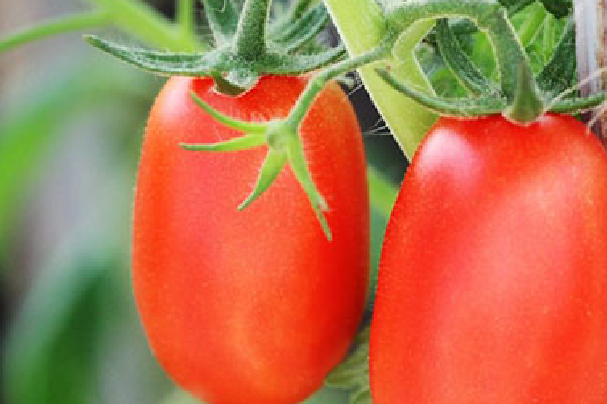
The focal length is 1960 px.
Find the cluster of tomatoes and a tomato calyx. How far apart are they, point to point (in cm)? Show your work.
Cluster of tomatoes: at (443, 285), depth ≈ 30.9 cm
Tomato calyx: at (245, 32), depth ≈ 32.7 cm
Difference across the image ≈ 5.3 cm
Depth difference = 32.7 - 30.9 = 1.8 cm
Distance = √(difference across the image² + depth difference²) = √(5.3² + 1.8²) = 5.6 cm
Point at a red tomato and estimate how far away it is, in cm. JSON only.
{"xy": [501, 308], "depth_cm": 30.7}
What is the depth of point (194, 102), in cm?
33.7
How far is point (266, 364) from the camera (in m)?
0.349
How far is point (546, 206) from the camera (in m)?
0.305
